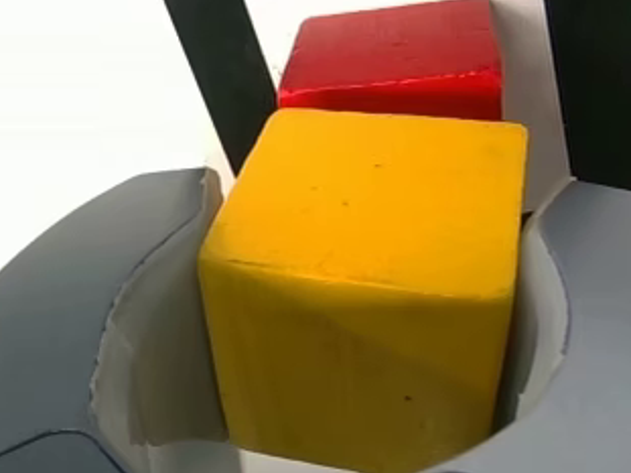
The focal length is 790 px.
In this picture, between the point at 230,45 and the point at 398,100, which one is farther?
the point at 230,45

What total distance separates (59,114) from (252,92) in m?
0.052

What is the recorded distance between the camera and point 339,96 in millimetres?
147

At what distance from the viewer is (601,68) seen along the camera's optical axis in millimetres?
180

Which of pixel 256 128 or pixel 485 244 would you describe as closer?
pixel 485 244

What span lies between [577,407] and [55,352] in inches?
2.01

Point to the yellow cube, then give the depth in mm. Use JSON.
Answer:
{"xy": [366, 289], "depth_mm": 97}

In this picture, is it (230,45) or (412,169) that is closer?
(412,169)

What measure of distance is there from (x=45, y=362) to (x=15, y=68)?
0.445ft

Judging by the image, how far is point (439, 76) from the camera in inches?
5.69

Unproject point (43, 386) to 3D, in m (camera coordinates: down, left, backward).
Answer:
(0.015, 0.028, -0.078)

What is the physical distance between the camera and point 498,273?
9.6cm

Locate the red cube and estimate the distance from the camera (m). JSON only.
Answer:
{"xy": [392, 61], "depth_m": 0.152}

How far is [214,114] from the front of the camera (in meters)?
0.196

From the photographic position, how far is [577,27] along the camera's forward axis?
6.91 inches

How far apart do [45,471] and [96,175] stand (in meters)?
0.150

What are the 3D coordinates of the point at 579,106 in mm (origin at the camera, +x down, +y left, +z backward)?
(-29, -58, -185)

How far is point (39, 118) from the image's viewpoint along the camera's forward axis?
0.661 feet

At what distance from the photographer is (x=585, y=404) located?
0.071 m
